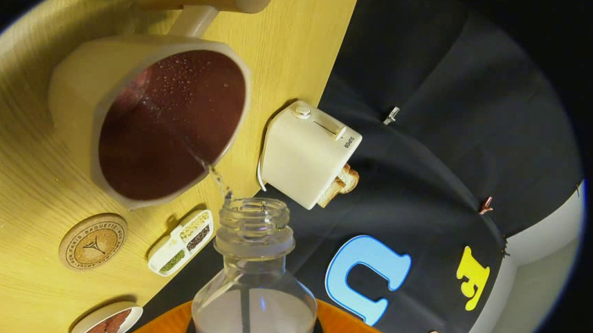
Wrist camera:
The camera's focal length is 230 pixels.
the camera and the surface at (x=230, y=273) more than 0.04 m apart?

Yes.

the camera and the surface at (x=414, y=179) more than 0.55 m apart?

Yes.

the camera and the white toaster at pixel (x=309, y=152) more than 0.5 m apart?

No.

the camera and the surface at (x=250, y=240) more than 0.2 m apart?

No.

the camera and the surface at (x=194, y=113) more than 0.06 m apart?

Yes.

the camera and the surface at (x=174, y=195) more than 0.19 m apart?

No.

